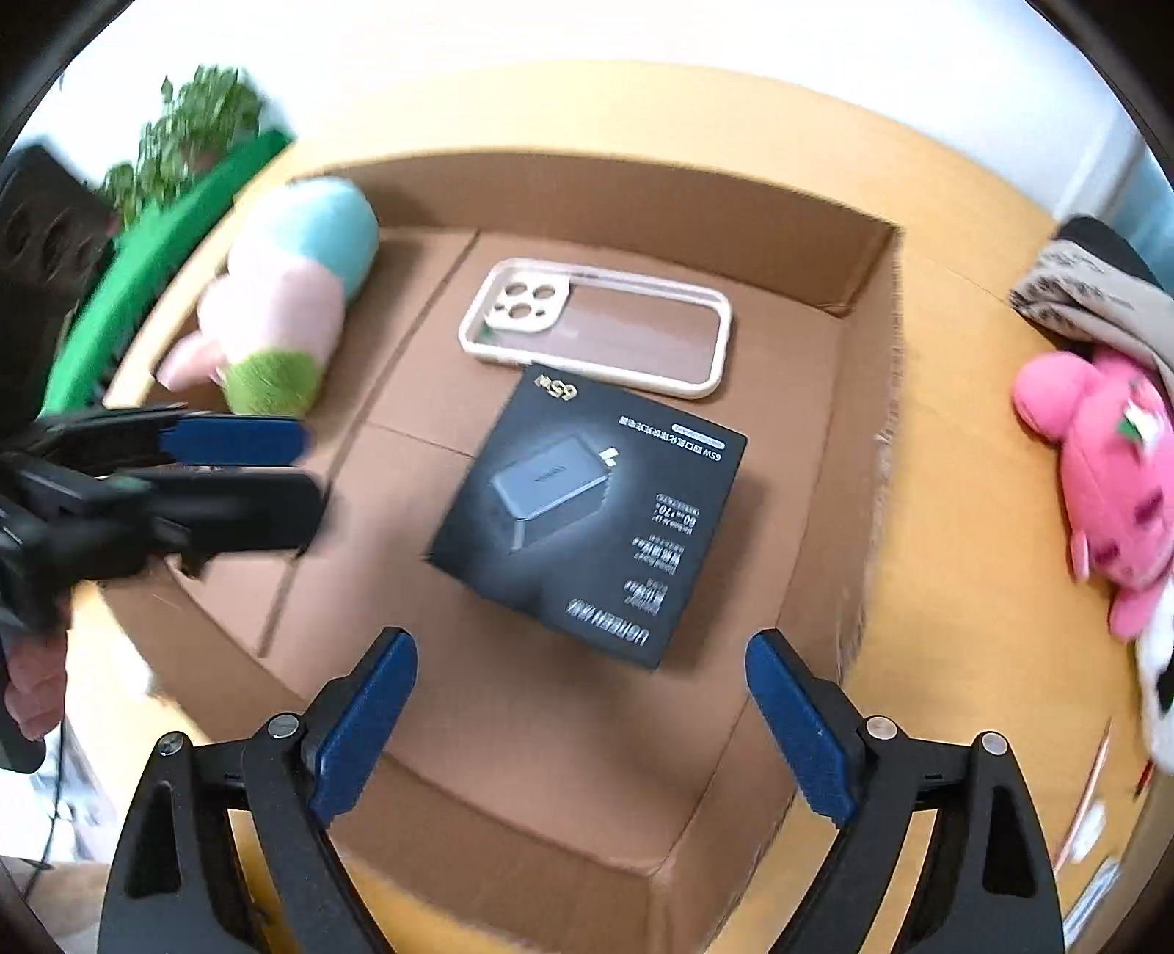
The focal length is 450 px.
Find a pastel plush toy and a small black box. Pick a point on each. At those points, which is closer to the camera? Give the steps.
Pastel plush toy: pixel (303, 253), depth ~ 19.8 cm
Small black box: pixel (585, 514), depth ~ 15.6 cm
Comparison: 15.6 < 19.8
Closer: small black box
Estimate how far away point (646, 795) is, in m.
0.161
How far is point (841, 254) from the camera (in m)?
0.182
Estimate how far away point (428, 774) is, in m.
0.175
